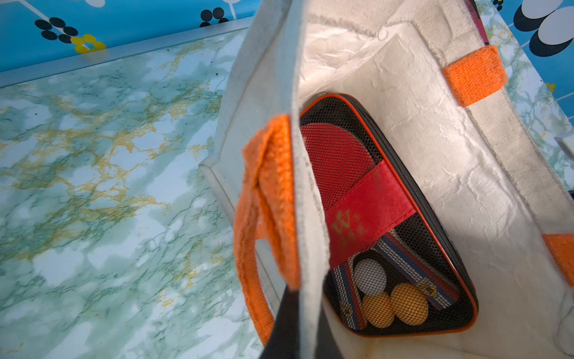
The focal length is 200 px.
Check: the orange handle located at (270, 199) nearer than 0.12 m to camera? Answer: Yep
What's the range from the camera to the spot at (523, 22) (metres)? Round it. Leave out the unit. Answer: 0.56
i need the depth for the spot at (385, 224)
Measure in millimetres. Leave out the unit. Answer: 236
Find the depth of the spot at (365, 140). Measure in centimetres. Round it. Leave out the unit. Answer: 23
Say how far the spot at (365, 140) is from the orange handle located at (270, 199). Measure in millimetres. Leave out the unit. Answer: 188
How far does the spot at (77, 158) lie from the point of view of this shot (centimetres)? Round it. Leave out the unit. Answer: 26
